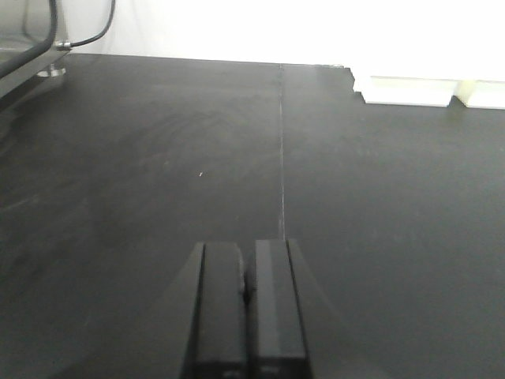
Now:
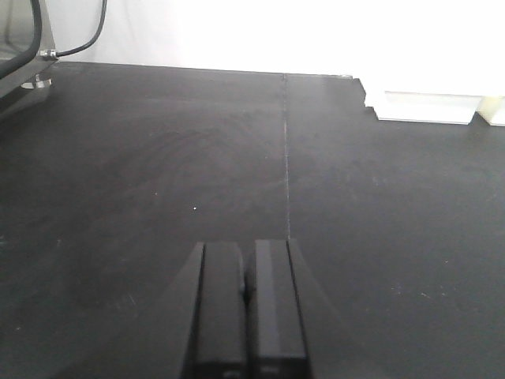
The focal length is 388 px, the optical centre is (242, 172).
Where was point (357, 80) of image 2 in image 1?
[348, 69]
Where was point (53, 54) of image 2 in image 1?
[67, 44]
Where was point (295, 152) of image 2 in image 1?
[289, 130]
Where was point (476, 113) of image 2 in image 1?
[454, 96]
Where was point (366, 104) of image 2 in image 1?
[355, 89]
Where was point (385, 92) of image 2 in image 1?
[371, 77]
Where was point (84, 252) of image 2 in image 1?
[106, 207]
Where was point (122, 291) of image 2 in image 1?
[142, 235]
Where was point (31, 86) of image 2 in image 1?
[47, 74]
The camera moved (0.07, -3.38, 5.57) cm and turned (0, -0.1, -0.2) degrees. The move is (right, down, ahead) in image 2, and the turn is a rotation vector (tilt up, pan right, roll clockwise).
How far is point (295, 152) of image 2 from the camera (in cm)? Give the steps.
Same point in image 1: (289, 130)
Lens distortion: small
Corrected for the turn = (289, 130) rotated by (0, 0.1, 0.2) degrees = (290, 130)
Parallax in y = 130 - 152 = -22 px
Pixels from centre = 130 - 172 = -42 px
Depth = (focal length * move down - pixels from centre * move ahead) / parallax = (388 * (-3.38) - (-42) * 5.57) / (-22) = (-1311.44 - (-233.94)) / (-22) = -1077.5 / (-22) = 49.0 cm
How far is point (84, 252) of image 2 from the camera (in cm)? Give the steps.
Same point in image 1: (106, 207)
Lens distortion: small
Corrected for the turn = (106, 207) rotated by (0, 0.1, 0.2) degrees = (107, 207)
Parallax in y = 207 - 252 = -45 px
Pixels from centre = 207 - 172 = 35 px
Depth = (focal length * move down - pixels from centre * move ahead) / parallax = (388 * (-3.38) - 35 * 5.57) / (-45) = (-1311.44 - 194.95) / (-45) = -1506.39 / (-45) = 33.5 cm
